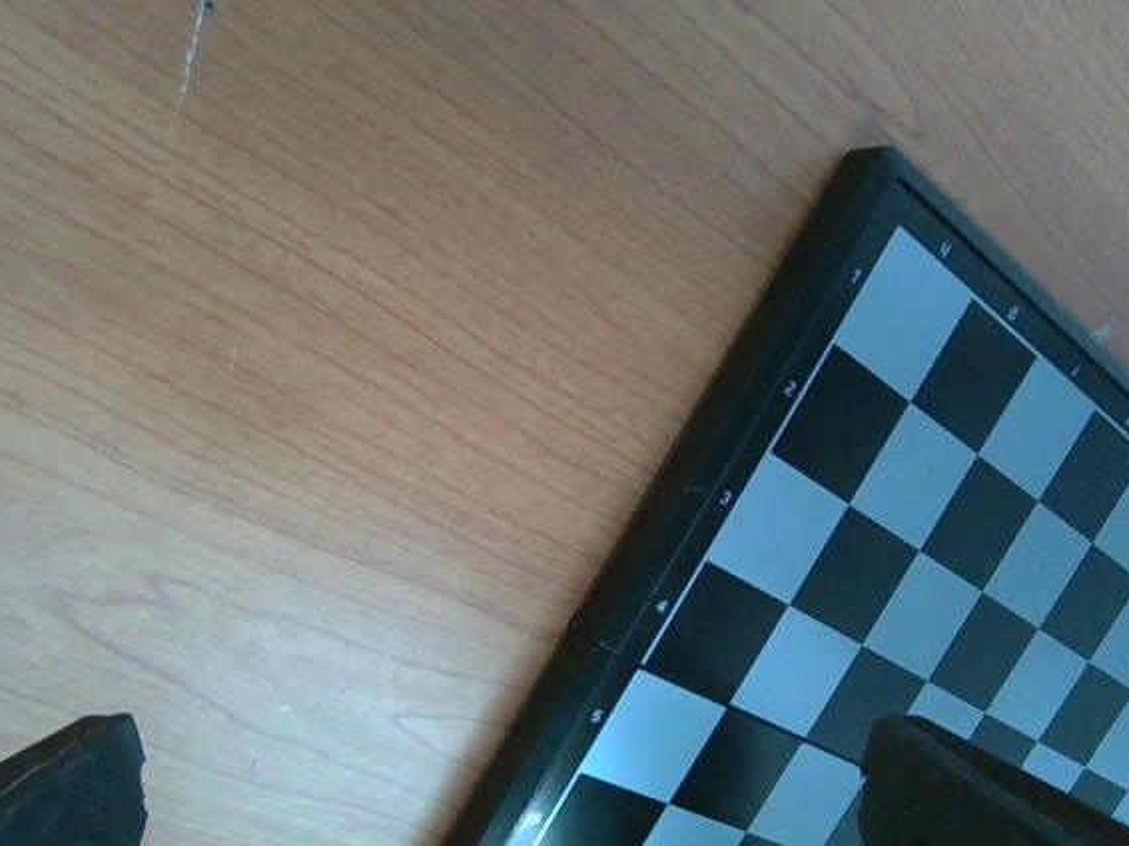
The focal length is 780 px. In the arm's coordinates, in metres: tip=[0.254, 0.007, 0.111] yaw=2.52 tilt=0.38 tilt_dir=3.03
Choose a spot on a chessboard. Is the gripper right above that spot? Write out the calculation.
Chessboard: pixel (888, 523)
Spot straight below the gripper: (365, 529)
Gap right in the picture ≈ 0.142 m
Gap up in the picture ≈ -0.008 m
Picture right, in the arm's axes = (cos(yaw), sin(yaw)) = (cos(2.52), sin(2.52)) = (-0.813, 0.582)
Picture up, in the arm's axes = (-sin(yaw), cos(yaw)) = (-0.582, -0.813)
Move = gap right × picture right + gap up × picture up = 0.142 × (-0.813, 0.582) + (-0.008) × (-0.582, -0.813) = (-0.111, 0.089) m
Target = tip + move = (0.254, 0.007) + (-0.111, 0.089) = (0.143, 0.096) m
Distance to move = √((-0.111)² + 0.089²) = 0.142 m
Lined up (within 0.02 m)? 0.142 ≥ 0.02, so no
